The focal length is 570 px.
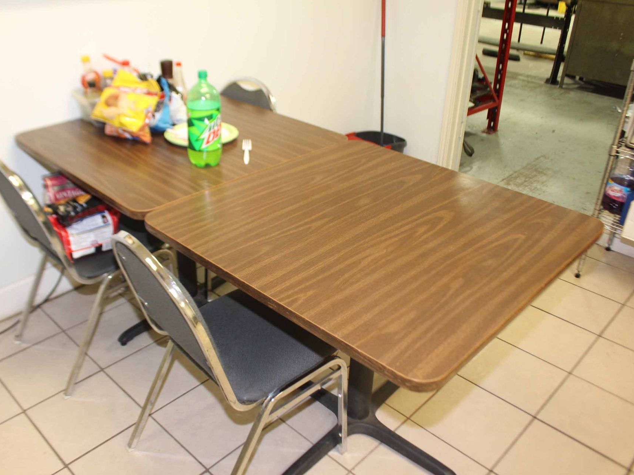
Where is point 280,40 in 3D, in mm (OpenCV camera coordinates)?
(-180, -960, 2768)

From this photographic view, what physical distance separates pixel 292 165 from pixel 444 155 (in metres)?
1.64

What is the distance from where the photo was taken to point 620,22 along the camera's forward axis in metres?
4.54

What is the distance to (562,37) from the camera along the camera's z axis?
5.11 m

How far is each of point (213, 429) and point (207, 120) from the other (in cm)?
96

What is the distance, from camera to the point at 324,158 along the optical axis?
186 centimetres

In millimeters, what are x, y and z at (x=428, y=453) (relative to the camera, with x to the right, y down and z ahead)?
(337, 655, 1735)

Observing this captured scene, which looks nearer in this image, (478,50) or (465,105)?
(465,105)

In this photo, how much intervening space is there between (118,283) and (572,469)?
173 centimetres

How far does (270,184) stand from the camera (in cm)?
167

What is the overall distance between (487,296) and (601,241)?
192 cm

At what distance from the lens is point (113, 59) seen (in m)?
2.13

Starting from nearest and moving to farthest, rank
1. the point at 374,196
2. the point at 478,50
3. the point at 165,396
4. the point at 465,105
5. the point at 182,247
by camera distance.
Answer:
the point at 182,247 → the point at 374,196 → the point at 165,396 → the point at 465,105 → the point at 478,50

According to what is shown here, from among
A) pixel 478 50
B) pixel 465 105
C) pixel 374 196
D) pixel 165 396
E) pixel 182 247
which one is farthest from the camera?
pixel 478 50

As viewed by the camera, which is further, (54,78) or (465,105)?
(465,105)

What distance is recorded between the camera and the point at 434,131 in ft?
10.6

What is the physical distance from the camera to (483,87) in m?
3.84

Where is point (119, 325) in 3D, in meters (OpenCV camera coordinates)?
(-0.78, 0.35, 2.21)

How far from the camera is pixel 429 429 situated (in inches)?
71.7

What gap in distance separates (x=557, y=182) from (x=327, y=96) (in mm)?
1480

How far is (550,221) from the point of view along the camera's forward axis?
1.50 m

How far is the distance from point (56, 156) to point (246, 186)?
2.16ft

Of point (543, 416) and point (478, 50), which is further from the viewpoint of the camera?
point (478, 50)
